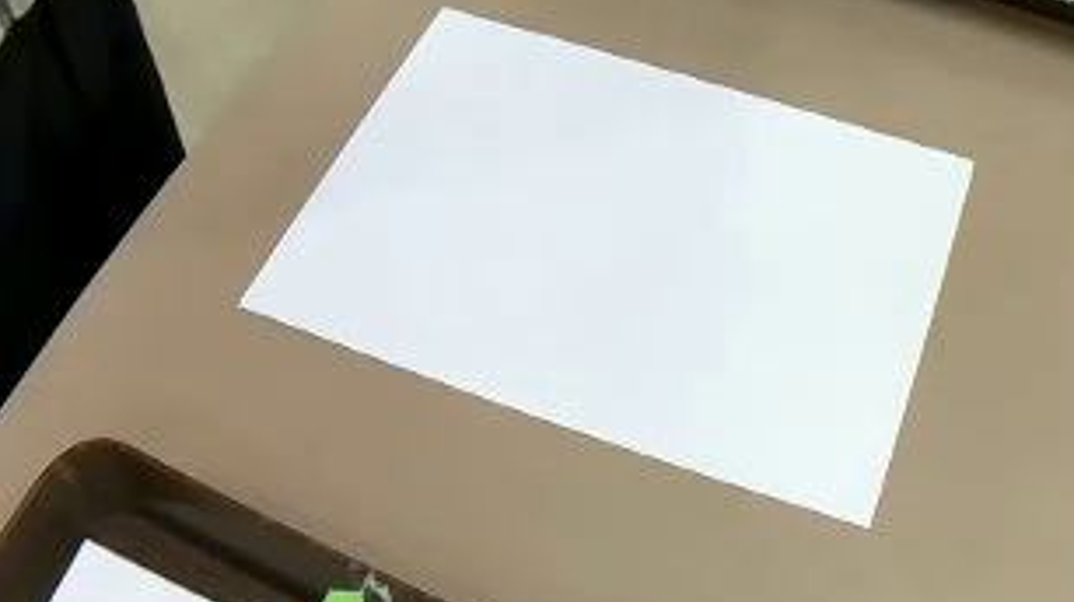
Prompt: Estimate the camera's range to the paper at column 666, row 264. Answer in inches. Tell me briefly.
Response: It's about 22.7 inches away.

Prompt: What's the biggest dimension of the paper at column 666, row 264 in inches? Tell me briefly.
Response: 11.5 inches or so.

